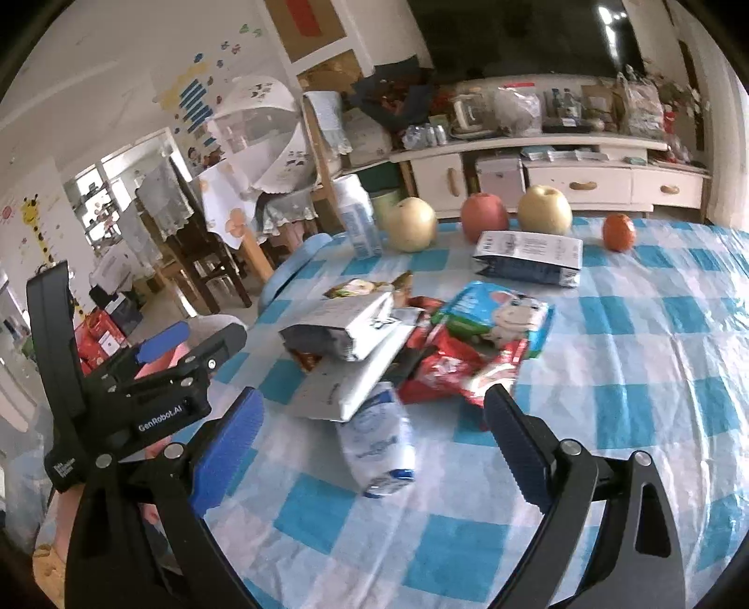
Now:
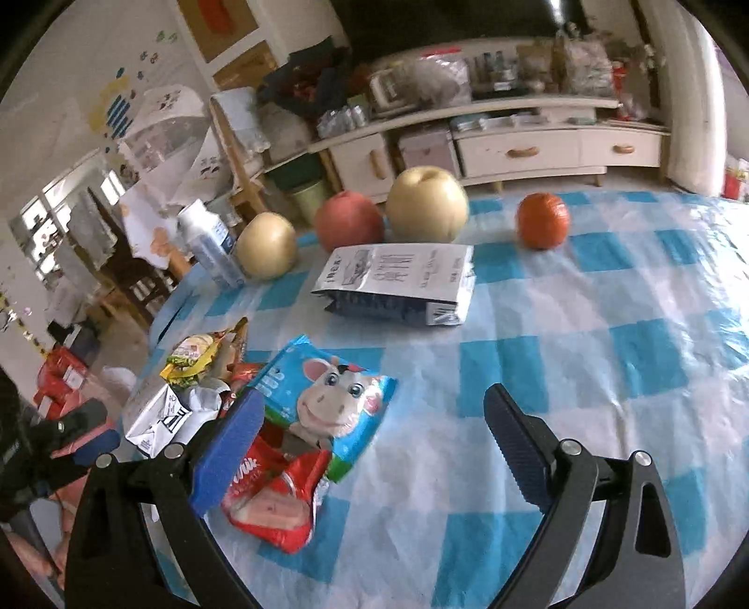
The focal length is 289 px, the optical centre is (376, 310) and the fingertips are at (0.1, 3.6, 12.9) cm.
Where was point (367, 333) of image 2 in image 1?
[516, 287]
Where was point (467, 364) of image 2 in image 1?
[586, 309]
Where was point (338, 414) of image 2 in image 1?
[529, 318]
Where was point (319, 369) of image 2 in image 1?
[505, 297]
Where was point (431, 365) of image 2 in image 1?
[564, 307]
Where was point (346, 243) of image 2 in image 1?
[491, 229]
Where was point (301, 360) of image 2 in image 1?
[488, 292]
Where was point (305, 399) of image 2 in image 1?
[498, 314]
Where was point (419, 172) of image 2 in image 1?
[542, 188]
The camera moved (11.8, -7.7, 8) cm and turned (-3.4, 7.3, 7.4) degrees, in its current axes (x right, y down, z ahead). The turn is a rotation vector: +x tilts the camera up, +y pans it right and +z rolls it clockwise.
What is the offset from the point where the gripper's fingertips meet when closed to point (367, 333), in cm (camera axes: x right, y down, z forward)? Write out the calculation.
Same point in image 1: (516, 287)
Lens distortion: too large to triangulate
Estimated depth ≈ 22.9 cm
Right of the camera = (x - centre x) × depth / focal length = (367 - 376) × 22.9 / 289 = -0.7 cm
Down from the camera = (y - centre y) × depth / focal length = (333 - 310) × 22.9 / 289 = 1.8 cm
Offset = (right, down, depth) - fingertips = (-0.7, 1.8, 22.9) - (0.1, 3.6, 12.9) = (-0.8, -1.8, 10.0) cm
If I closed now, would that point be between the fingertips? no
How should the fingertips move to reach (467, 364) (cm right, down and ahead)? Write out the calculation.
Same point in image 1: (586, 309)
Lens distortion: too large to triangulate
Estimated depth ≈ 17.9 cm
Right of the camera ≈ 5.9 cm
Down from the camera ≈ 3.5 cm
Offset = (right, down, depth) - fingertips = (5.9, 3.5, 17.9) - (0.1, 3.6, 12.9) = (5.8, -0.1, 5.0) cm
If I closed now, would that point be between the fingertips? no
